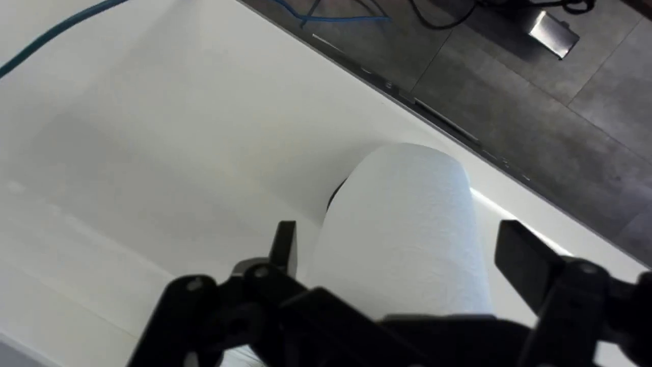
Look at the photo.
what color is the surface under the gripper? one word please white
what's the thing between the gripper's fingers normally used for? wiping up spills and drying things
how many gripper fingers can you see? there are two gripper fingers in view.
Between point (605, 211) and point (284, 89), which is further from where the shot was taken? Reply in plain English. It would be point (605, 211).
Report the depth value at point (63, 345). Reply in plain English. Roughly 61.5 centimetres.
Which has the lower depth value, the paper towel roll near (402, 224) or the off-white table near (204, 127)? Reply in plain English. The nearer one is the paper towel roll.
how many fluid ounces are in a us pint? there are 16 fluid ounces in a us pint.
